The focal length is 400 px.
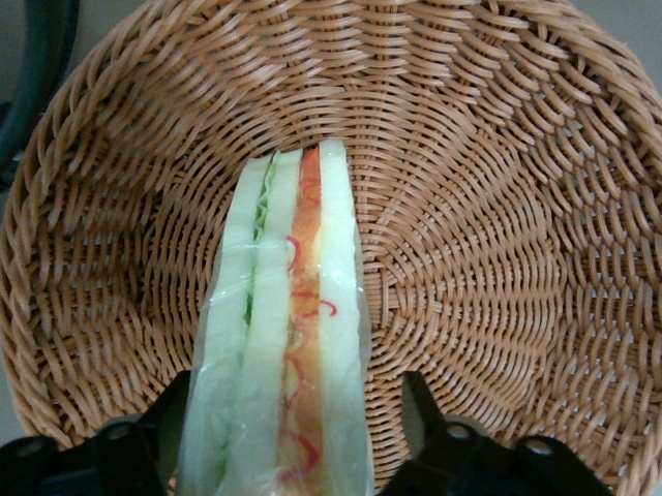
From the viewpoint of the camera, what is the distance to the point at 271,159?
0.183 meters

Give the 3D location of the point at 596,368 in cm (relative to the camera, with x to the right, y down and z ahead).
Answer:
(12.6, 5.5, 19.1)

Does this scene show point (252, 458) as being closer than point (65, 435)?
Yes

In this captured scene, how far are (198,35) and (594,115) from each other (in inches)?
6.51

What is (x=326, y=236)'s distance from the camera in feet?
0.476

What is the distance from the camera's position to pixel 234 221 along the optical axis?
158mm

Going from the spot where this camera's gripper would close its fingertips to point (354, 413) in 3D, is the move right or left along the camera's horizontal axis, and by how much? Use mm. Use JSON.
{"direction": "right", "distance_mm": 18}

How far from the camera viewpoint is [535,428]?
0.203 m

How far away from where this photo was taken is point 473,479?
9.7 centimetres

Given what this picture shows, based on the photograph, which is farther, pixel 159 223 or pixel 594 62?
pixel 159 223

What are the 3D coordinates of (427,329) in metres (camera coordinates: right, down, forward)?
(0.047, 0.038, 0.202)

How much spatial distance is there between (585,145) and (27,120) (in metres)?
0.251

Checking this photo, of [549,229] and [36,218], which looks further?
[549,229]

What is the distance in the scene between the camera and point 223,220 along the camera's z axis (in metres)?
0.200

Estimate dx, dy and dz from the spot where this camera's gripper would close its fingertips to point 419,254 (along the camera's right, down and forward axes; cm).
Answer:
(5.5, -5.2, 3.5)

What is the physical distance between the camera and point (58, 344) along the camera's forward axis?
0.568 ft

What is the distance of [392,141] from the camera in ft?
0.642

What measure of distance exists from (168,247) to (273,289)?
96 mm

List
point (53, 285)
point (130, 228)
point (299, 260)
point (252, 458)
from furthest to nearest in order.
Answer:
point (130, 228) → point (53, 285) → point (299, 260) → point (252, 458)

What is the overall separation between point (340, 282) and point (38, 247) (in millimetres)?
127

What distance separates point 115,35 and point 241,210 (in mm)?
81

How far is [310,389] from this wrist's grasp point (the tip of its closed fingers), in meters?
0.054

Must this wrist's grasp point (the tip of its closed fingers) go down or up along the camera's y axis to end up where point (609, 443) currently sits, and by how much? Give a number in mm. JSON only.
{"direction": "down", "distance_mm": 33}

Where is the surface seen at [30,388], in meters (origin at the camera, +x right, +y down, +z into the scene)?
(-0.124, 0.055, 0.164)

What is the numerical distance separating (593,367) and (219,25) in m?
0.228

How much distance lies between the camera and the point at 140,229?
0.199 meters

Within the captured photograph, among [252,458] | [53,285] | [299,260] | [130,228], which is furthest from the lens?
[130,228]
